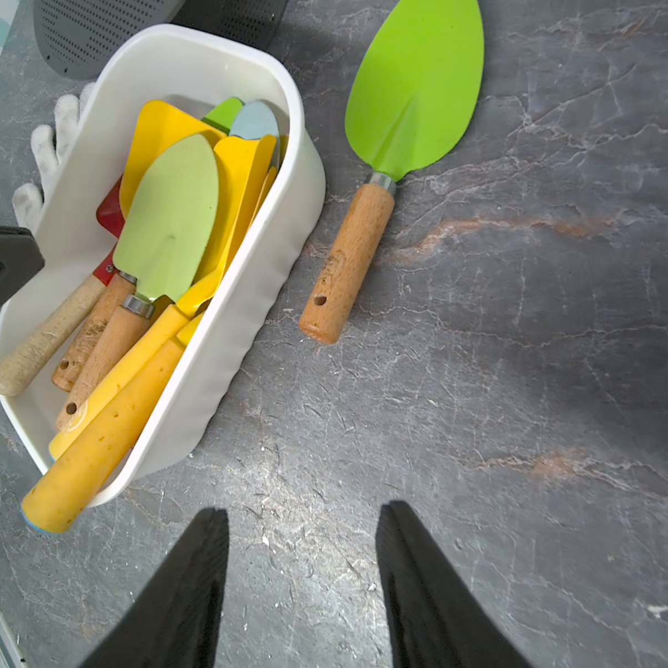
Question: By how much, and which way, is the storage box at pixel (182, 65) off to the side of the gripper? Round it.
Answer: Best guess: 8 cm to the left.

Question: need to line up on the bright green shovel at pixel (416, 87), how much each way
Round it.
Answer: 6 cm to the right and 10 cm up in the end effector's frame.

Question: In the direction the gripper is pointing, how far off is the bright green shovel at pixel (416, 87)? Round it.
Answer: That'd be 18 cm.

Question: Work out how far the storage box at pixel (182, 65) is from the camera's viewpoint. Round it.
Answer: Roughly 23 cm from the viewpoint.

